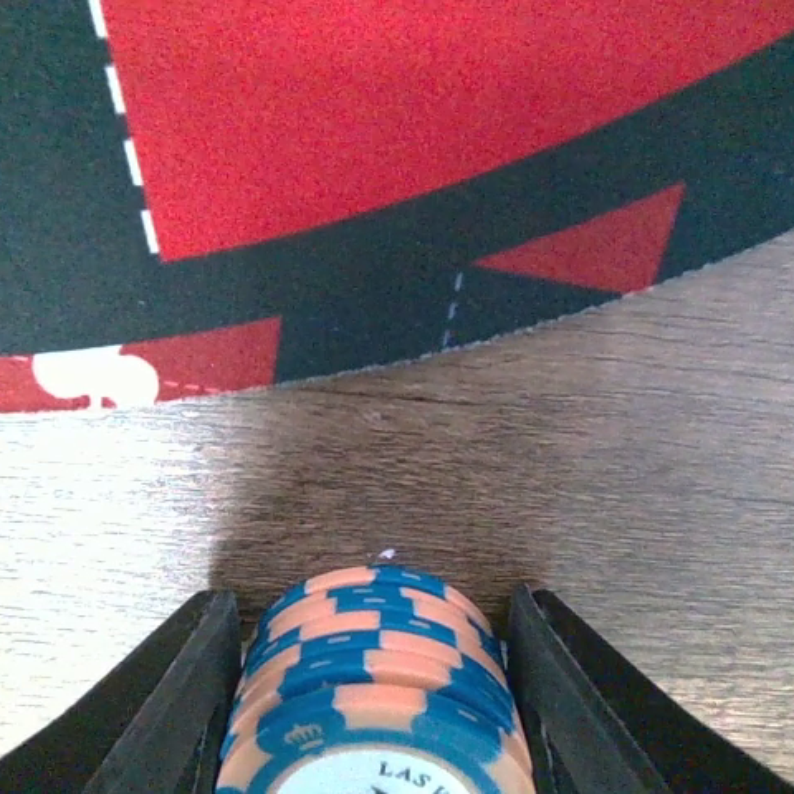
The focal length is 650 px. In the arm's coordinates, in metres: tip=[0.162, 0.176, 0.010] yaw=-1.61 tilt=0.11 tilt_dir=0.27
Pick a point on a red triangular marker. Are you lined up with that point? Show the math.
Red triangular marker: at (614, 252)
Spot straight below the gripper: (373, 629)
Error right in the picture ≈ 0.028 m
Error up in the picture ≈ 0.055 m
Picture right, in the arm's axes = (cos(yaw), sin(yaw)) = (cos(-1.61), sin(-1.61)) = (-0.039, -0.999)
Picture up, in the arm's axes = (-sin(yaw), cos(yaw)) = (0.999, -0.039)
Move = error right × picture right + error up × picture up = 0.028 × (-0.039, -0.999) + 0.055 × (0.999, -0.039) = (0.054, -0.030) m
New position = tip + move = (0.162, 0.176) + (0.054, -0.030) = (0.216, 0.146) m
Distance to move = √(0.054² + (-0.030)²) = 0.062 m
Lined up (within 0.02 m)? 0.062 ≥ 0.02, so no
